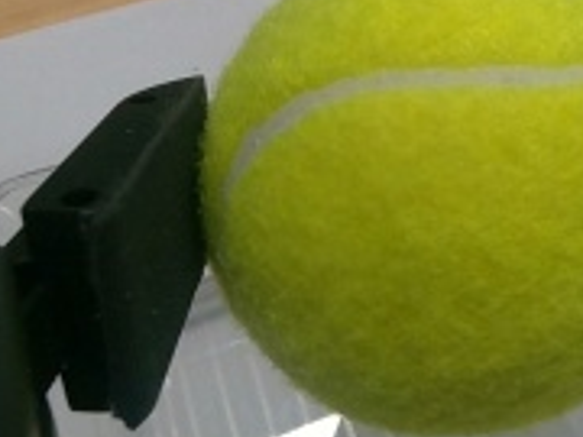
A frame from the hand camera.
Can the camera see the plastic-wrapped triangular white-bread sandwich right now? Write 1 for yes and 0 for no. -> 0
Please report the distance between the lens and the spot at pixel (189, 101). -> About 99 mm.
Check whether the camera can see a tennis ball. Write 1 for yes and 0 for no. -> 1
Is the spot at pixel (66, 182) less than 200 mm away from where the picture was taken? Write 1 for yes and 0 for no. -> 1
